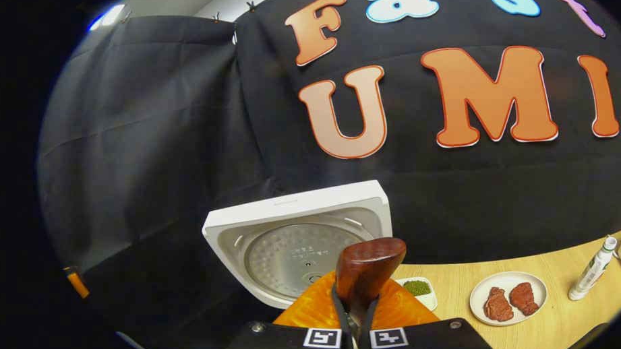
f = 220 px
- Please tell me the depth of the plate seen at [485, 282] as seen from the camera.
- The plate seen at [485, 282] sits about 13.2 in away.
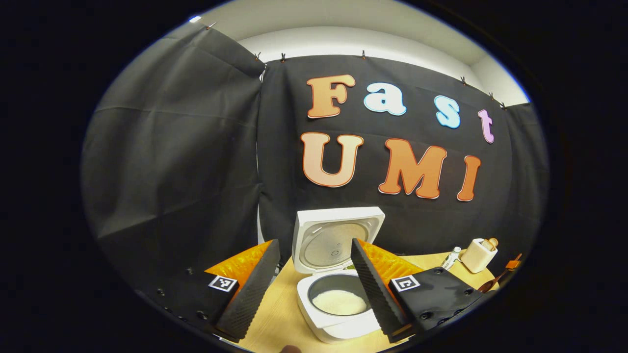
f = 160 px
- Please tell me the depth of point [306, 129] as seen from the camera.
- Point [306, 129] sits about 27.7 in away.
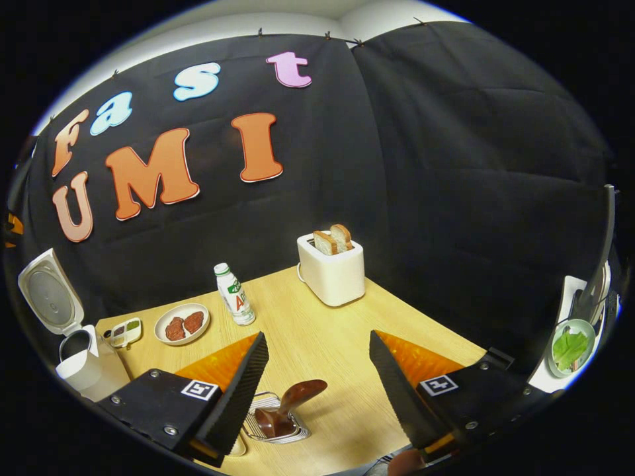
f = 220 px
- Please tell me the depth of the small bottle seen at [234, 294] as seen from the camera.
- The small bottle seen at [234, 294] sits about 18.0 in away.
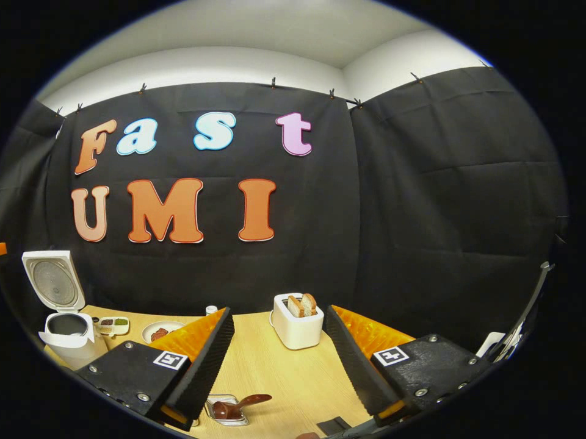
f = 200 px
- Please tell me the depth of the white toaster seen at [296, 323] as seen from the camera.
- The white toaster seen at [296, 323] sits about 19.0 in away.
